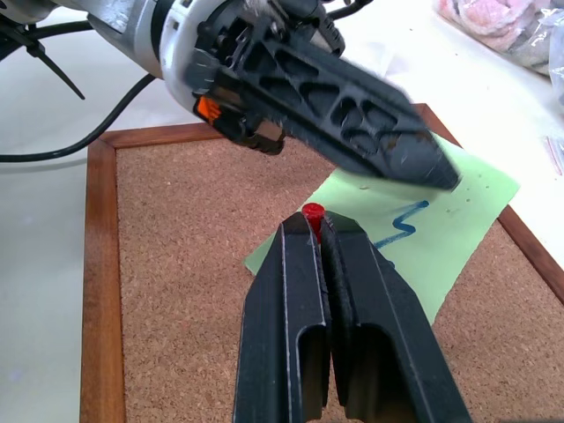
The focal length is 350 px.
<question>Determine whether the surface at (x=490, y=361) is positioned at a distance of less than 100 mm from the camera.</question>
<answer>nope</answer>
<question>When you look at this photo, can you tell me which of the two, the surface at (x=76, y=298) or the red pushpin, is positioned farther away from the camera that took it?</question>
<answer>The surface at (x=76, y=298).</answer>
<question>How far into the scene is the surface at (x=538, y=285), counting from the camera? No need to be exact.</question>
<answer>The depth is 228 mm.</answer>
